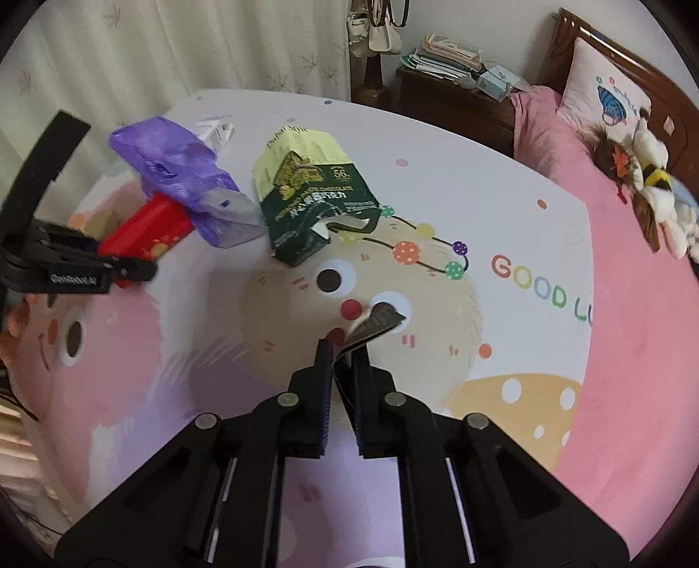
the surface at (x=476, y=217) vs the surface at (x=155, y=306) farther: the surface at (x=476, y=217)
far object the surface at (x=399, y=369) vs the surface at (x=305, y=384): the surface at (x=399, y=369)
distance the surface at (x=476, y=217) to the surface at (x=170, y=170): 308 mm
camera depth of the surface at (x=528, y=363): 186 mm
range the surface at (x=155, y=306) to the surface at (x=528, y=363): 359 mm
the surface at (x=170, y=170) distance from viewpoint: 190 mm
the surface at (x=173, y=170) depth: 193 mm
